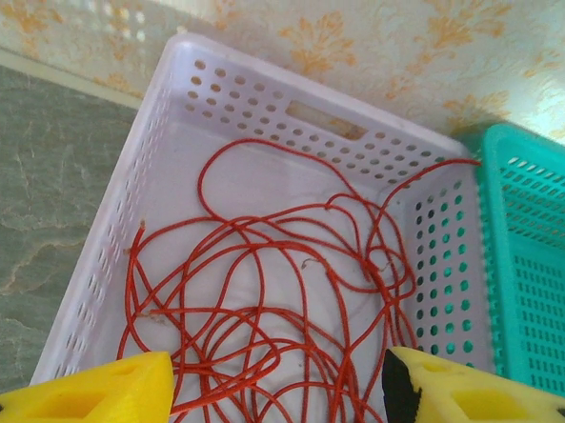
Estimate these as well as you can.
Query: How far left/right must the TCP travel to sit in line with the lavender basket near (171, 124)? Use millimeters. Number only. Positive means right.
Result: -85
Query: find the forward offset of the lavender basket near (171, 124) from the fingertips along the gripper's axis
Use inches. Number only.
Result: 9
